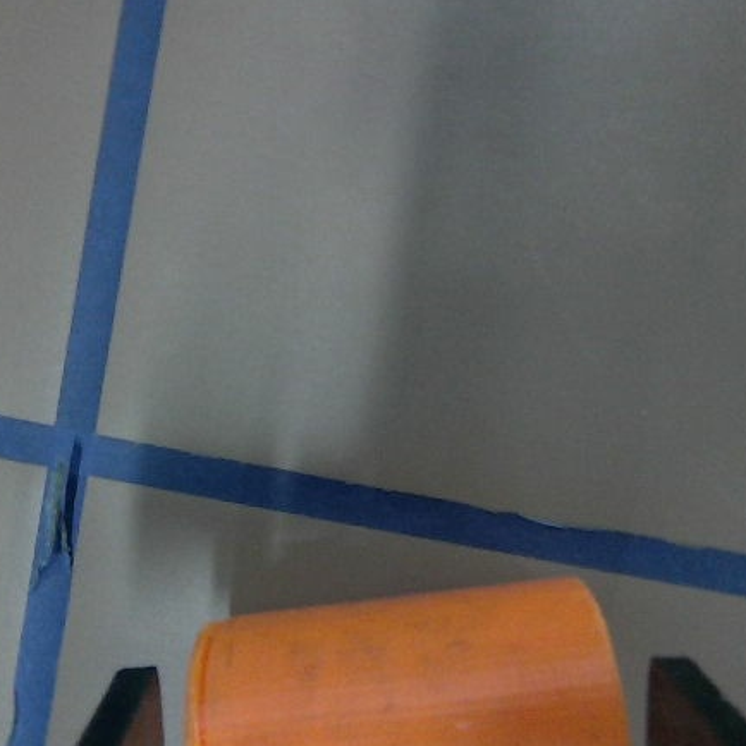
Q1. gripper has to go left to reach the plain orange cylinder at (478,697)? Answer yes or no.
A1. No.

